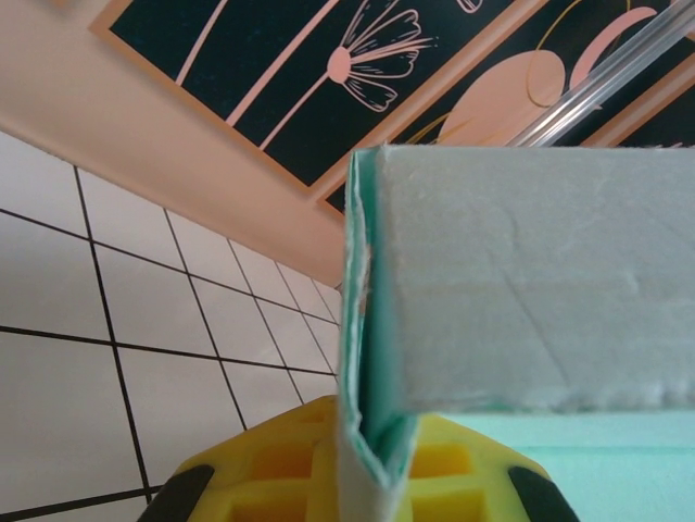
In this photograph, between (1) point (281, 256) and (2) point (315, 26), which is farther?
(1) point (281, 256)

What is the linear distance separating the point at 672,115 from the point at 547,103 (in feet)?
0.795

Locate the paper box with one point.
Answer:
(532, 283)

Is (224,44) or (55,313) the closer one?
(55,313)

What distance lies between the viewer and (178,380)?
1.037ft

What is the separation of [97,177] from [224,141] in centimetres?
14.1

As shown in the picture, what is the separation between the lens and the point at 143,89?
406 mm

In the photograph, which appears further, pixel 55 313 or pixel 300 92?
pixel 300 92

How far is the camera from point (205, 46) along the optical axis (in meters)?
0.405

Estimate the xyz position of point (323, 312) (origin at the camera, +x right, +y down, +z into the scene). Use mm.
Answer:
(-34, 75, 660)

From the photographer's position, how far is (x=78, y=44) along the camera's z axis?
0.355 meters

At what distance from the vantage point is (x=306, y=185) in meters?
0.607

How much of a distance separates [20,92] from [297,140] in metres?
0.280

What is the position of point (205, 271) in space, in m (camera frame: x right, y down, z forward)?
(-0.148, 0.008, 0.456)

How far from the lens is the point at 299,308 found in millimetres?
594

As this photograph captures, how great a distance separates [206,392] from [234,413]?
0.095 ft

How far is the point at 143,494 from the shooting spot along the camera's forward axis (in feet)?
0.774

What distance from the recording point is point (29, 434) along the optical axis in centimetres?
21.0
